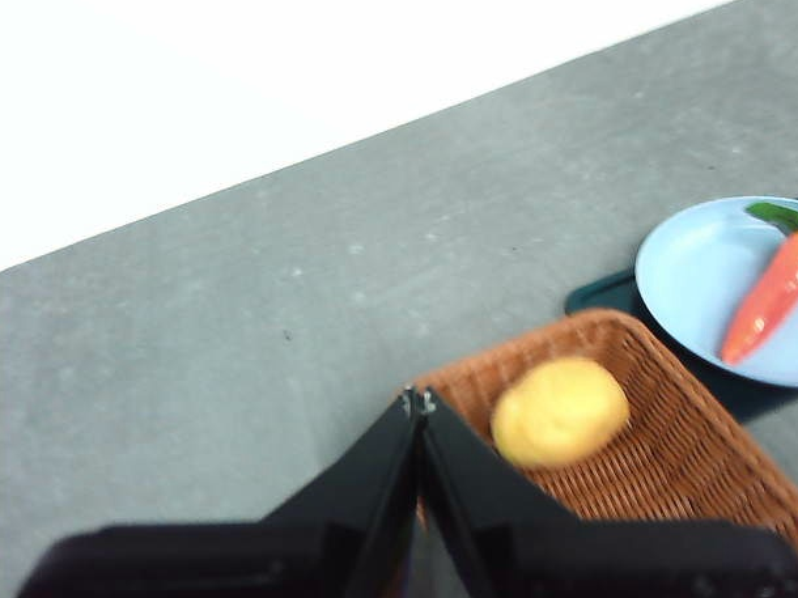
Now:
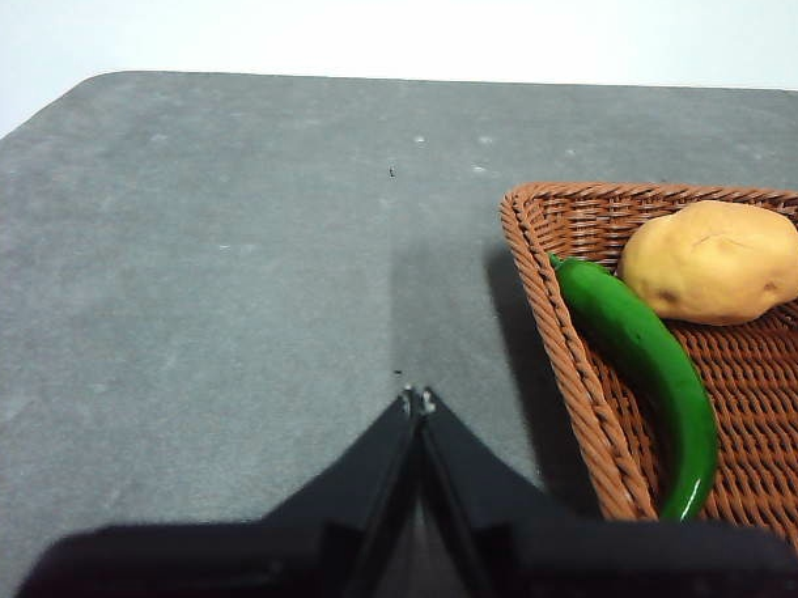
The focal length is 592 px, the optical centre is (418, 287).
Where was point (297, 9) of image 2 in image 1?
[130, 162]
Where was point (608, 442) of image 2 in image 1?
out of view
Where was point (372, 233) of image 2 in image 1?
[294, 430]
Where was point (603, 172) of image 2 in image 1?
[463, 257]
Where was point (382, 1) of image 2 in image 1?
[208, 124]
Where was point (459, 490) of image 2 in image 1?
on the gripper
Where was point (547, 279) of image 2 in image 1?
hidden
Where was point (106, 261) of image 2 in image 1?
hidden
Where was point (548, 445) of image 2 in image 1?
out of view
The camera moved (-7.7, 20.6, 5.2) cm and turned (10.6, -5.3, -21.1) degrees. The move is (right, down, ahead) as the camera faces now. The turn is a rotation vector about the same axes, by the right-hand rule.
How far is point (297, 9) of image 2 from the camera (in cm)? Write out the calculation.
Match in image 1: (130, 162)
Lens distortion: small
Without the rotation = (130, 162) rotated by (-10.6, 5.3, 21.1) degrees = (242, 195)
Shift in y = 195 - 9 = 186 px
Pixels from centre = 195 - 287 = -92 px
Depth = (focal length · move down - pixels from centre · move ahead) / shift = (592 · 20.6 - (-92) · 5.2) / 186 = (12195.2 - (-478.4)) / 186 = 12673.6 / 186 = 68.1 cm
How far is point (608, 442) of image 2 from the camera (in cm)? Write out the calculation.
Match in image 1: out of view, so can't triangulate
Depth by eye ≈ 19.0 cm
